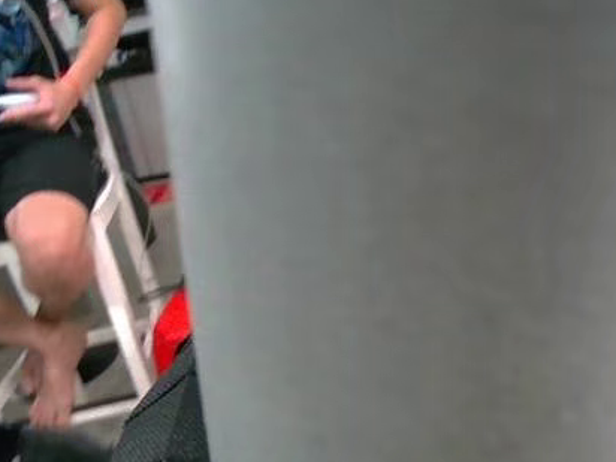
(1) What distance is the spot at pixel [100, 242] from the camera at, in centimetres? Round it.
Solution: Approximately 106 centimetres.
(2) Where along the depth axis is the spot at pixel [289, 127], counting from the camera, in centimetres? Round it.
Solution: 4 centimetres.
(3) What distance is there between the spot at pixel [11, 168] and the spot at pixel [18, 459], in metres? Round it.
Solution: It comes to 0.96 metres.
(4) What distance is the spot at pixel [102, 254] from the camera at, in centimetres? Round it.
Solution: Looks like 107 centimetres.
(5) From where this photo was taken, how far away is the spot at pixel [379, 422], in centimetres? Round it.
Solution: 5 centimetres or so.
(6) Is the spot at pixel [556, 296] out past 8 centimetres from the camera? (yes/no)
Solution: No
